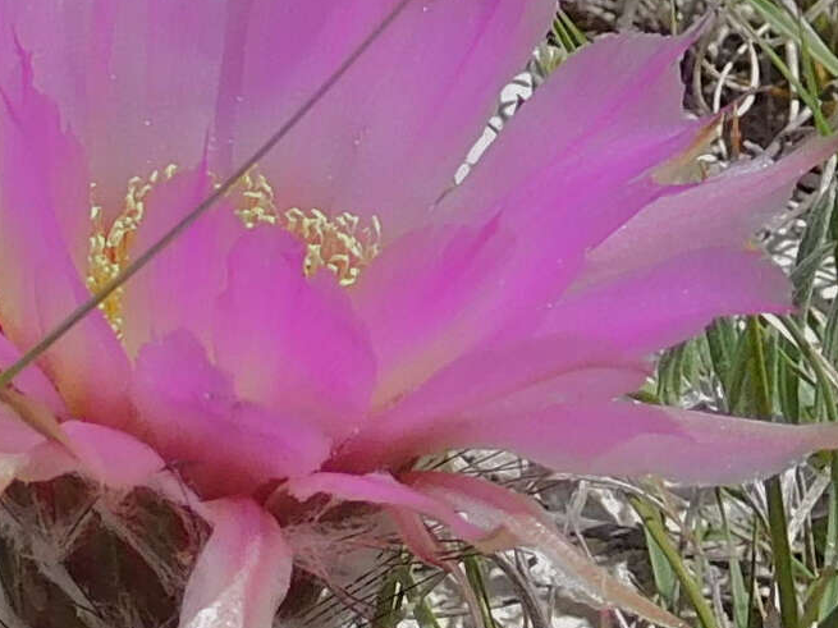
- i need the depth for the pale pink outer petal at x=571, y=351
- 329 millimeters.
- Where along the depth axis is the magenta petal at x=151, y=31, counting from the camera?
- 370 millimeters.
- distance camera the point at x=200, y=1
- 369 millimeters.
